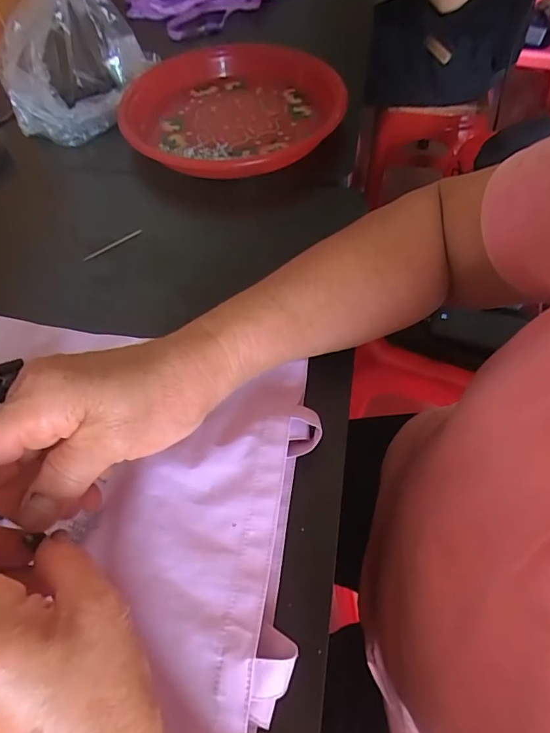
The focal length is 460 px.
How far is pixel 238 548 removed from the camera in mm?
251

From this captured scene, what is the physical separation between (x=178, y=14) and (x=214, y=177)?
0.391 metres

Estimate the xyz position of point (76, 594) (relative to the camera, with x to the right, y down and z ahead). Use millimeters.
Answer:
(-75, 87, 173)

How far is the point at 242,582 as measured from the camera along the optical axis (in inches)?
9.43

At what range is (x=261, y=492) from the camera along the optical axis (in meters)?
0.264

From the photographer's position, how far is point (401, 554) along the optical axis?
33.6cm

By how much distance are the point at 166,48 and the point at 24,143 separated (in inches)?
10.54

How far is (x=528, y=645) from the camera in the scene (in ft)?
0.675

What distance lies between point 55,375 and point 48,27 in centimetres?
45.0

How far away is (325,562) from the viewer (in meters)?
0.292

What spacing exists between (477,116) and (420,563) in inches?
44.35

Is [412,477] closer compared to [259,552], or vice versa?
[259,552]

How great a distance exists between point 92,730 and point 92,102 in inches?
21.36

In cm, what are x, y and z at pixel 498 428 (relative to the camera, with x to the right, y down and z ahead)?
(12.6, 3.5, 25.4)

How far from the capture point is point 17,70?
437mm

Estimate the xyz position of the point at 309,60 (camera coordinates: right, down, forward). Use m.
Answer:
(0.039, -0.340, 0.511)

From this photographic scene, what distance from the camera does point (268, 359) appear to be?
25.9cm

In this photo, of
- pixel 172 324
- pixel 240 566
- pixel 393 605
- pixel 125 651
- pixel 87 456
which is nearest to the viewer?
pixel 125 651

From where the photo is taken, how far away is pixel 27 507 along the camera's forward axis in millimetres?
211

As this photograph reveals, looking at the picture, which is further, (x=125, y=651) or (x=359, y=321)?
(x=359, y=321)

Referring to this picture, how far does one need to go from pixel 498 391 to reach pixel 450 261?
0.335 feet

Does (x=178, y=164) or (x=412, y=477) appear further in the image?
(x=178, y=164)

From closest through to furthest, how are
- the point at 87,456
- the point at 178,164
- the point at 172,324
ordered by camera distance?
the point at 87,456
the point at 172,324
the point at 178,164
